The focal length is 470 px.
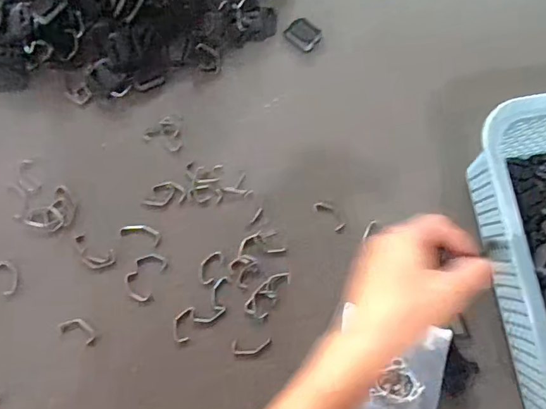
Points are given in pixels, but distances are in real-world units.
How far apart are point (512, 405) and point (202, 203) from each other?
1.327ft

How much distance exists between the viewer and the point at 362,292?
11.26 inches

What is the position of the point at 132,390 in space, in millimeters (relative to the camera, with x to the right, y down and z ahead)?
(-140, 187, 483)

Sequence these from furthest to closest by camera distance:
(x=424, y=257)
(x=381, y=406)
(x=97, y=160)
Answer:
1. (x=97, y=160)
2. (x=381, y=406)
3. (x=424, y=257)

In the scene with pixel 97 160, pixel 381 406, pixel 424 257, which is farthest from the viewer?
pixel 97 160

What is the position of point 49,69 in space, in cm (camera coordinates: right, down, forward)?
(-24.4, -14.8, 53.2)

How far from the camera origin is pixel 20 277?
49.4cm

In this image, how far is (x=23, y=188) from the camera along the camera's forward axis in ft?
1.68

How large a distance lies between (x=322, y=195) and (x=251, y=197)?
3.16 inches

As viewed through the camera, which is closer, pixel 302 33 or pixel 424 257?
pixel 424 257

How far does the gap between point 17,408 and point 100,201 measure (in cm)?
21.7

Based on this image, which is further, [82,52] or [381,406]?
[82,52]

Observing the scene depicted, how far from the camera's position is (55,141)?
0.53 meters

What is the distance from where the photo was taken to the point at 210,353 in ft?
1.60

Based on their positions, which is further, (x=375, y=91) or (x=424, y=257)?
(x=375, y=91)

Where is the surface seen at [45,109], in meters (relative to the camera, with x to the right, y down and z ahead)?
(-0.247, -0.104, 0.530)

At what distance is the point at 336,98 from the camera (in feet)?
1.77

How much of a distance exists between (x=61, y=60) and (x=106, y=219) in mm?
184

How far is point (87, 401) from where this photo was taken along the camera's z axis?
48.1cm

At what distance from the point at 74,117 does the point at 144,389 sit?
0.30 meters

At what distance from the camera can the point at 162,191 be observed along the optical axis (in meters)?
0.52

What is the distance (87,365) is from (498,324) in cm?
43.8

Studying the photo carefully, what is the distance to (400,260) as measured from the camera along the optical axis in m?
0.29
